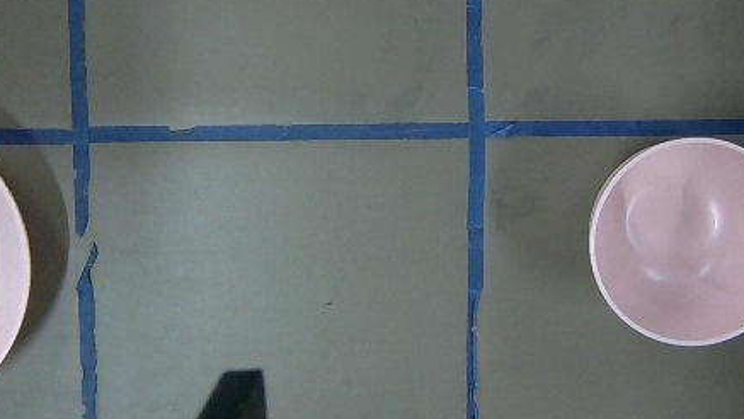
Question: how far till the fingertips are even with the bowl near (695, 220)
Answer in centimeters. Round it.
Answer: 33 centimeters

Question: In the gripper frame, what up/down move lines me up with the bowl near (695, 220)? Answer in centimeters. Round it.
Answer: down: 5 centimeters

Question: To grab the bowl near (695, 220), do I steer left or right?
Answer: right

